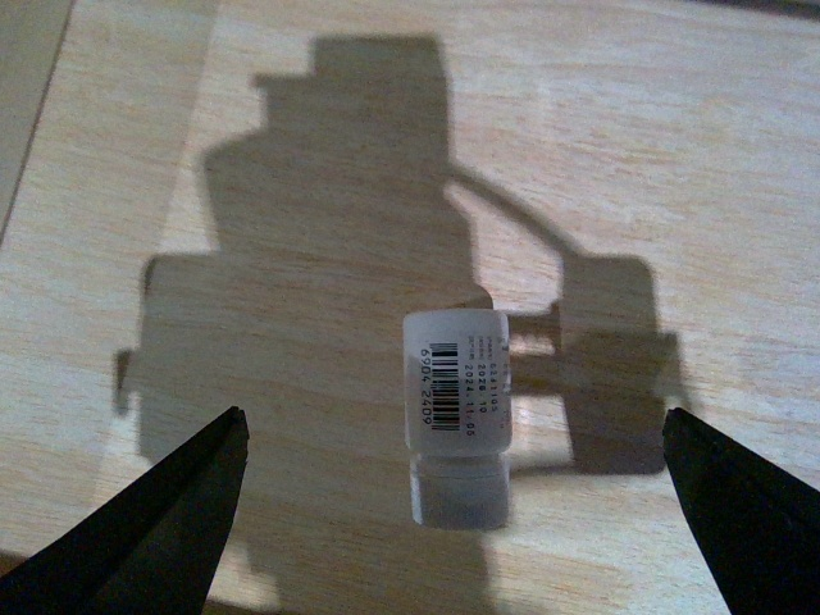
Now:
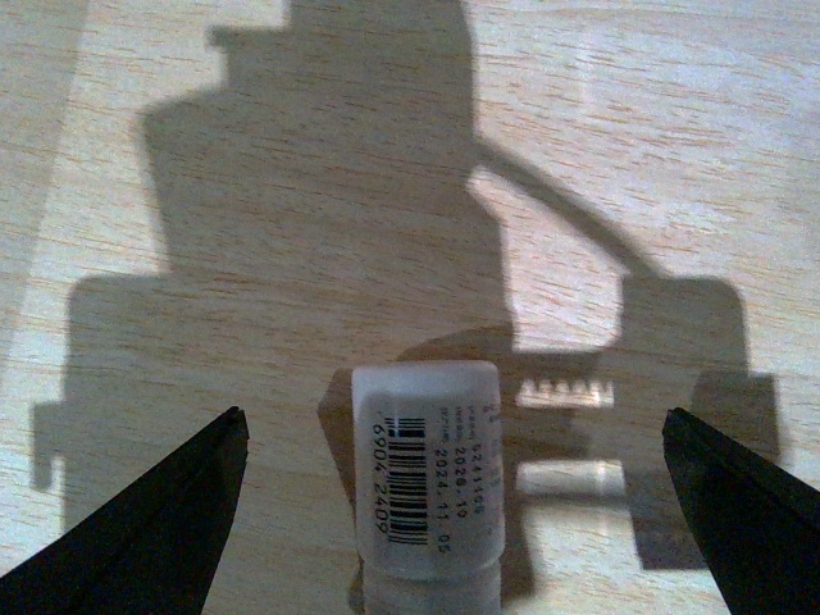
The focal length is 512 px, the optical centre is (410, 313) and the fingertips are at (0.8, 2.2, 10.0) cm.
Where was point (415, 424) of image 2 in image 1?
[451, 347]
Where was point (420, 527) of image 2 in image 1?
[454, 418]
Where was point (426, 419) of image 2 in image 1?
[458, 343]
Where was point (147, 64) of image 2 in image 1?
[248, 101]
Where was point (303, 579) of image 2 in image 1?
[361, 481]
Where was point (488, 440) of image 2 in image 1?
[501, 362]
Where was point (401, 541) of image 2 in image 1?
[441, 428]
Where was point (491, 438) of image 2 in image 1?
[503, 361]
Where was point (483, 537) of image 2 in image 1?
[497, 429]
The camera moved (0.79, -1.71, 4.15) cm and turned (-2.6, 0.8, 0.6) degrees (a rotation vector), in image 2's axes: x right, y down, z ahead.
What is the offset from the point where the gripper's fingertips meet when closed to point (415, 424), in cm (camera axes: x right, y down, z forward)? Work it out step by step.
Same point in image 1: (451, 347)
Lens distortion: small
With the camera's turn undone = (451, 347) rotated by (2.6, -0.8, -0.6) degrees = (444, 323)
Parallax in y = 323 - 424 = -101 px
Pixels from centre = 323 - 313 = 10 px
Depth = (focal length × move down - pixels from centre × move ahead) / parallax = (512 × (-1.71) - 10 × 4.15) / (-101) = (-875.52 - 41.5) / (-101) = -917.02 / (-101) = 9.1 cm
Right of the camera = (x - centre x) × depth / focal length = (415 - 410) × 9.1 / 512 = 0.1 cm
Down from the camera = (y - centre y) × depth / focal length = (424 - 313) × 9.1 / 512 = 2.0 cm
From the fingertips = (right, down, depth) - fingertips = (0.1, 2.0, 9.1) - (0.8, 2.2, 10.0) = (-0.7, -0.2, -0.9) cm
Between the fingers? yes
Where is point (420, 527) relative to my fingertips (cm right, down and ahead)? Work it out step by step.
Same point in image 1: (454, 418)
Lens distortion: small
With the camera's turn undone = (454, 418) rotated by (2.6, -0.8, -0.6) degrees = (447, 393)
Parallax in y = 393 - 527 = -134 px
Pixels from centre = 393 - 313 = 80 px
Depth = (focal length × move down - pixels from centre × move ahead) / parallax = (512 × (-1.71) - 80 × 4.15) / (-134) = (-875.52 - 332) / (-134) = -1207.52 / (-134) = 9.0 cm
Right of the camera = (x - centre x) × depth / focal length = (420 - 410) × 9.0 / 512 = 0.2 cm
Down from the camera = (y - centre y) × depth / focal length = (527 - 313) × 9.0 / 512 = 3.8 cm
From the fingertips = (right, down, depth) - fingertips = (0.2, 3.8, 9.0) - (0.8, 2.2, 10.0) = (-0.6, 1.6, -1.0) cm
Between the fingers? yes
